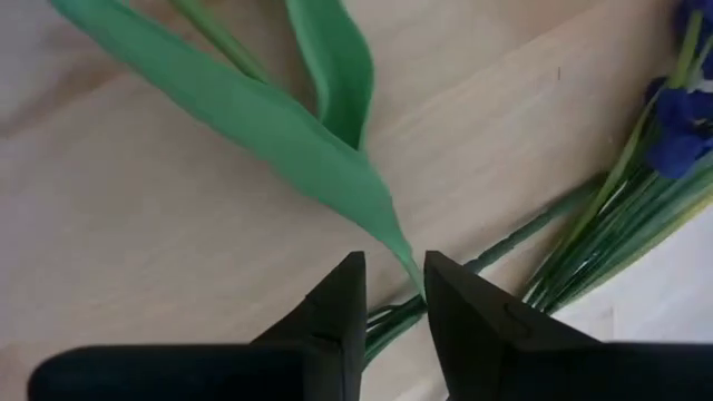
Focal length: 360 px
(1) Is the spot at pixel x=154, y=75 or the spot at pixel x=71, y=311 the nearer one?
a) the spot at pixel x=71, y=311
b) the spot at pixel x=154, y=75
Solution: b
(2) Estimate the camera's range to the green leaf at x=257, y=111.
a) 7.9 centimeters
b) 15.5 centimeters
Solution: a
(3) Assess if the spot at pixel x=584, y=139 is at a larger distance from the camera than the spot at pixel x=204, y=46.
a) No
b) Yes
Solution: b
(4) I'd like to know the distance between the green leaf at x=257, y=111 and the spot at pixel x=630, y=164.
a) 31.1 centimeters
b) 62.8 centimeters
c) 15.4 centimeters
d) 126.8 centimeters
Solution: c
(5) How far do you reckon the spot at pixel x=527, y=191 is from the spot at pixel x=154, y=75?
a) 27.5 centimeters
b) 56.0 centimeters
c) 114.2 centimeters
d) 13.5 centimeters
Solution: d
(6) So how far away from us is the spot at pixel x=527, y=191 in this picture?
a) 14.7 centimeters
b) 7.8 centimeters
Solution: a
(7) For the spot at pixel x=348, y=19 and the spot at pixel x=630, y=164, which is farther from the camera?
a) the spot at pixel x=348, y=19
b) the spot at pixel x=630, y=164
Solution: b
(8) Any idea how far the spot at pixel x=204, y=46 is from the spot at pixel x=348, y=19?
a) 3.5 centimeters
b) 1.8 centimeters
Solution: a
